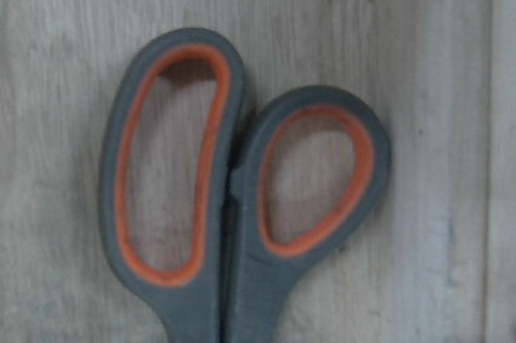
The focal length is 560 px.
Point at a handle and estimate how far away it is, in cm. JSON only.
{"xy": [181, 295], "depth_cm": 15.4}
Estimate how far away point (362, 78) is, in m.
0.158
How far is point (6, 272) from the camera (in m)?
0.159
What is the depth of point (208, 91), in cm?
15.6
